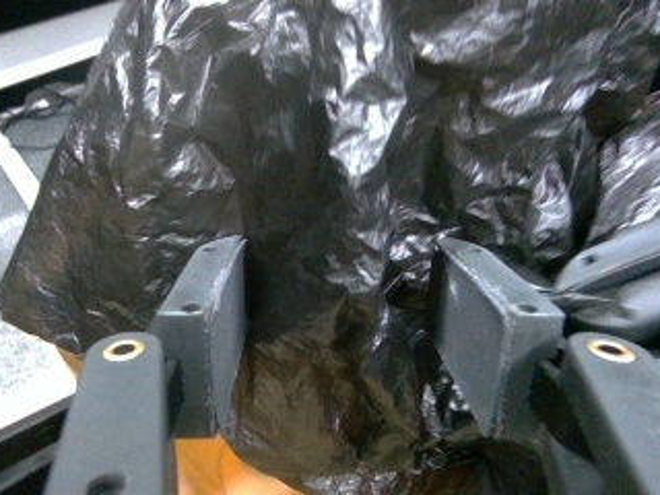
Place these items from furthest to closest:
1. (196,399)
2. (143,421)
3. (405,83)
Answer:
(405,83) > (196,399) > (143,421)

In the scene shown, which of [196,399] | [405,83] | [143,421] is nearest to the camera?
[143,421]

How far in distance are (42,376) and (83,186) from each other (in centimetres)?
110.0

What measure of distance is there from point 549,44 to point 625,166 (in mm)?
38

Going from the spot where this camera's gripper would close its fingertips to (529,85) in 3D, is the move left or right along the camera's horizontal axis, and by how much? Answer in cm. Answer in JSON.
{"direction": "right", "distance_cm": 4.3}

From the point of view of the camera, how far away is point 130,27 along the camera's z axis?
130 millimetres

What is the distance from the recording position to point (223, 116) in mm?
113

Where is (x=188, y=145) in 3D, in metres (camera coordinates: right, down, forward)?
(-0.039, -0.028, 0.119)

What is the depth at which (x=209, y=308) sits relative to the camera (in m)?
0.075

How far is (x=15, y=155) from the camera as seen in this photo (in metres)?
1.478

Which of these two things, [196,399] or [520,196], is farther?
[520,196]

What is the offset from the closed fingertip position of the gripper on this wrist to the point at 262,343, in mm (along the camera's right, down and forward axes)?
(-18, 18, 3)

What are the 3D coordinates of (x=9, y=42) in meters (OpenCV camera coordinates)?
(-1.028, -0.658, 1.344)

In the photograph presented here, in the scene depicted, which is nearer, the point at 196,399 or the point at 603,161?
the point at 196,399

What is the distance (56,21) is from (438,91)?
176.9 cm

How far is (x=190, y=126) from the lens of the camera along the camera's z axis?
118 mm

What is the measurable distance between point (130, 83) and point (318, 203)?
0.074 metres

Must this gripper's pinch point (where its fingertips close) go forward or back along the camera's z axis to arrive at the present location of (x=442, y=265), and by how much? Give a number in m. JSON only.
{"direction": "back", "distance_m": 0.017}

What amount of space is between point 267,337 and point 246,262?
0.79 inches

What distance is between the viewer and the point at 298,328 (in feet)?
0.357

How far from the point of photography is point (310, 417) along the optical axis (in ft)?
0.384

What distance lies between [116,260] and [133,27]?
7.2cm

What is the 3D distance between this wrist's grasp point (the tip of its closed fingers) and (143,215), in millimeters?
60

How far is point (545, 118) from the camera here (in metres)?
0.102

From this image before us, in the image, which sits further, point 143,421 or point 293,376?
point 293,376

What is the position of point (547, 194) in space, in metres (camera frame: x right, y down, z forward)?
(0.051, -0.012, 0.109)

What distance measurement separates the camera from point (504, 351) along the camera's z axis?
75mm
